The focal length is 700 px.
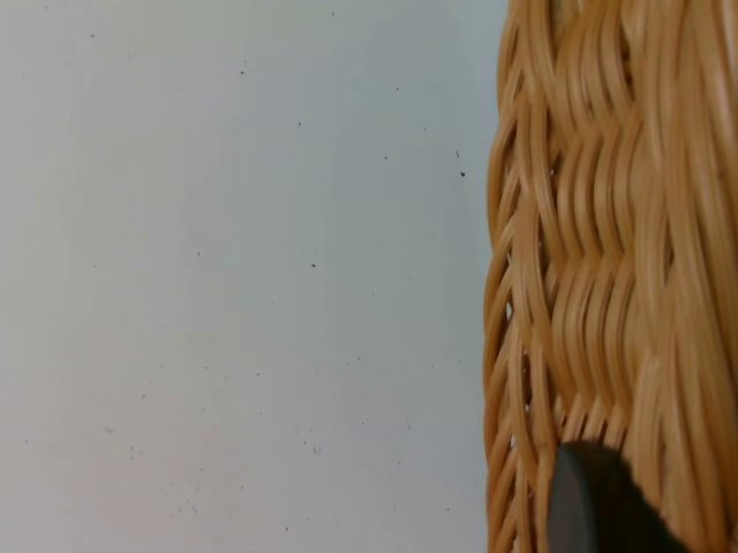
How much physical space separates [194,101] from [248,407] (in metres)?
0.132

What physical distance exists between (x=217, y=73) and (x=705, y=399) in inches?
10.31

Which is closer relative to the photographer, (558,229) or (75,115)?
(558,229)

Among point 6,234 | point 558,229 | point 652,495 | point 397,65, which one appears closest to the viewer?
point 652,495

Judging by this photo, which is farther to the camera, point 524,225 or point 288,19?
point 288,19

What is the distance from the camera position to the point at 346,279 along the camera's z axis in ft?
1.061

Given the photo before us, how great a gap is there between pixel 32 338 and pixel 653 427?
0.772 feet

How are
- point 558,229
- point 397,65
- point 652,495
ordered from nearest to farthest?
point 652,495 → point 558,229 → point 397,65

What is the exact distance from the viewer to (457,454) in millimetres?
339

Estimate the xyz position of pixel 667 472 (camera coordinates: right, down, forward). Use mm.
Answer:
(43, 27, 104)

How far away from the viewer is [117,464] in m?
0.277

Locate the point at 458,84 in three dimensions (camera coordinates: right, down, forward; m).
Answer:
(0.044, -0.106, 0.367)

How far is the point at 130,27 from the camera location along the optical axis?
0.296 m

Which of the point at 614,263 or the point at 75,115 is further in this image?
the point at 75,115

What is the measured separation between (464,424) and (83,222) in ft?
0.631

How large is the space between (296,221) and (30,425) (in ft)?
0.438

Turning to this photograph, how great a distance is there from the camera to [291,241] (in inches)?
12.36

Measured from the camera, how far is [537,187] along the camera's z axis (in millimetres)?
141

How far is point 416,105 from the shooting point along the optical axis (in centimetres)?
35.5

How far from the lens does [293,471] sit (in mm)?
305

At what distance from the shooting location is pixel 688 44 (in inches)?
3.96

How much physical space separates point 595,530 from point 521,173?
8.0cm

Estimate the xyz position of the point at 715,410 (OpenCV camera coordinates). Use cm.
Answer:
(4.7, 1.7, 9.8)
